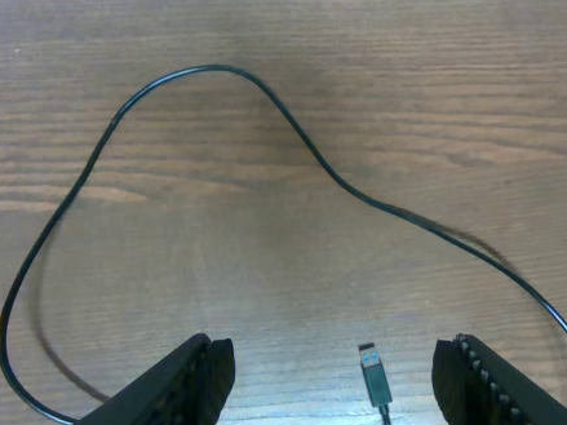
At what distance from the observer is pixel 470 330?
0.31 metres

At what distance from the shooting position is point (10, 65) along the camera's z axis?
1.193 ft

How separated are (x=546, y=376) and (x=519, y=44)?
287 millimetres

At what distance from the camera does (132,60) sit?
36.2 centimetres

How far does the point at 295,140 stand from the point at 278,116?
24mm

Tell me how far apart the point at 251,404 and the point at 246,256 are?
0.348 ft

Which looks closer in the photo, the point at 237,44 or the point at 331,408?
the point at 331,408

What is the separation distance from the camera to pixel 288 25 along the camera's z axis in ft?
1.20

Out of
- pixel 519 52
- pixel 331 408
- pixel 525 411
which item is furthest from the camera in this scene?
pixel 519 52

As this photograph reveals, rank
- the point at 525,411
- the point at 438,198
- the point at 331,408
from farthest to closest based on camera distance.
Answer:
the point at 438,198 > the point at 331,408 > the point at 525,411

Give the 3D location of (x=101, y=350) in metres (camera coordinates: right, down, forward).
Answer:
(-0.128, 0.098, 0.314)

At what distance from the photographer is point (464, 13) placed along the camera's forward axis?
0.36 meters

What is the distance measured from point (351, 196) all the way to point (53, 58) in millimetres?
268

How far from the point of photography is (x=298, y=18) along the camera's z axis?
36.7 cm

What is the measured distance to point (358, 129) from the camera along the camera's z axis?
0.34m

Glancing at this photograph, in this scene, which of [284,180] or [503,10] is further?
[503,10]

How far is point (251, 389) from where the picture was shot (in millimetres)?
305

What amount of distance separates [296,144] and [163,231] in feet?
0.41

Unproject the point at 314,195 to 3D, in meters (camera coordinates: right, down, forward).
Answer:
(0.025, -0.013, 0.333)

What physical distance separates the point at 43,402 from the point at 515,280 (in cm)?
35.6

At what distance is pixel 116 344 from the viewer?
0.31 meters

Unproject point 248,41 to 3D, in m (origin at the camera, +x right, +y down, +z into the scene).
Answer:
(-0.029, -0.146, 0.364)

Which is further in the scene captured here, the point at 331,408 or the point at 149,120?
the point at 149,120
